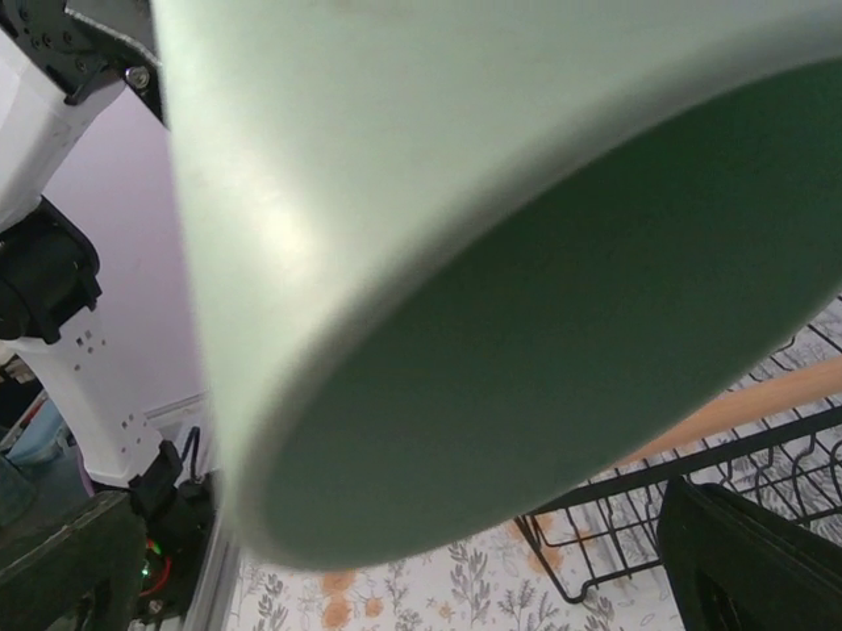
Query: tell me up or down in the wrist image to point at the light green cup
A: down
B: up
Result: B
